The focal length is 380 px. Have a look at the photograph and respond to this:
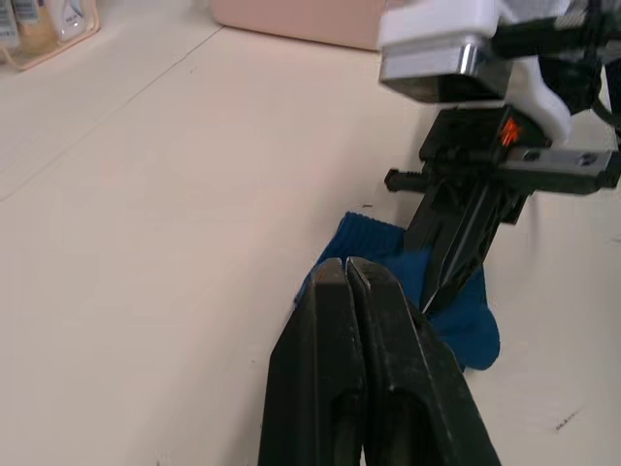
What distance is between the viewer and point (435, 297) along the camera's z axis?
0.154 meters

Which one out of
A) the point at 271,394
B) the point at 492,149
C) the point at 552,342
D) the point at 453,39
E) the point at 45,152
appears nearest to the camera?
the point at 271,394

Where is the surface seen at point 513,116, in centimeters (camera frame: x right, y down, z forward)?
(8.4, -4.7, 15.3)

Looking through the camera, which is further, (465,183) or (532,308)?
(532,308)

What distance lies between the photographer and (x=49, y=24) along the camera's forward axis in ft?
1.213

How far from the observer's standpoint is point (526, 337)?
0.191 meters

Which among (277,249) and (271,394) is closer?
(271,394)

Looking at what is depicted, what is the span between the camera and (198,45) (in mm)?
394

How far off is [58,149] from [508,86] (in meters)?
0.298

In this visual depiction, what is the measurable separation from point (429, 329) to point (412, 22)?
10.3cm

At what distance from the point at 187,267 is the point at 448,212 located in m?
0.140

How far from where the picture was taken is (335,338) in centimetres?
6.4

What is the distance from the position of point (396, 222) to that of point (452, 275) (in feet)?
0.277

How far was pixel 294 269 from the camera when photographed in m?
0.215

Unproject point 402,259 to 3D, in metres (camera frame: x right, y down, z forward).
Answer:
(0.041, 0.012, 0.164)

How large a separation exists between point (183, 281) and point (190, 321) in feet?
0.083

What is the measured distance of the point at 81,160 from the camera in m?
0.276

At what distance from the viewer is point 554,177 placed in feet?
0.455

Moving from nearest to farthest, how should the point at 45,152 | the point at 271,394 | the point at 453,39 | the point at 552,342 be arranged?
the point at 271,394 → the point at 453,39 → the point at 552,342 → the point at 45,152

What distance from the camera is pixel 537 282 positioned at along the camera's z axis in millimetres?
214

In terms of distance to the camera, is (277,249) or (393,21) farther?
(277,249)

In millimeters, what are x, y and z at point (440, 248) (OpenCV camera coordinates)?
(56, 7, 160)

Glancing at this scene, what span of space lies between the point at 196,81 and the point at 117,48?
118 millimetres
